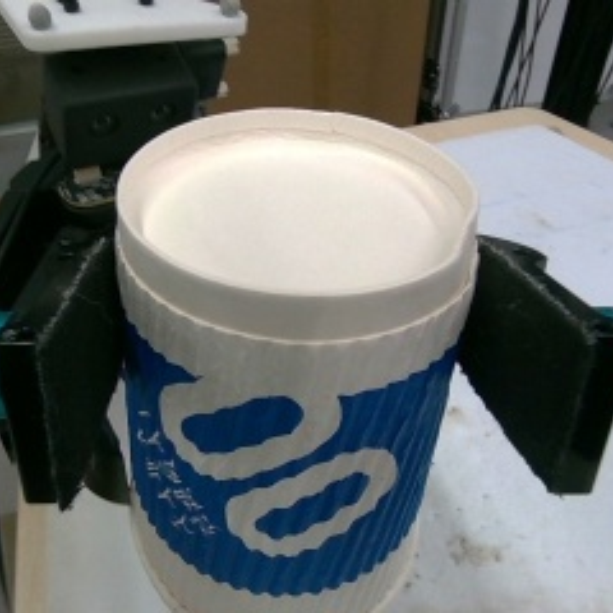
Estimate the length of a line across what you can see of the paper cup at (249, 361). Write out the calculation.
True size ≈ 5.3 cm
Opposite edges: (126, 361), (453, 361)
Apparent size = 453 − 126 = 327 px
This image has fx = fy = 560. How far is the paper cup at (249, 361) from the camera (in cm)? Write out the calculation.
Depth = focal length × true size / apparent size = 560 × 5.3 / 327 = 9.1 cm
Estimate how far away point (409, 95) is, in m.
1.904
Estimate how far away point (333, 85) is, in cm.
183.4
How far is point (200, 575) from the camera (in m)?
0.102
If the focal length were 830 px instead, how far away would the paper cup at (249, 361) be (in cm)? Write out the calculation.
Depth = focal length × true size / apparent size = 830 × 5.3 / 327 = 13.5 cm
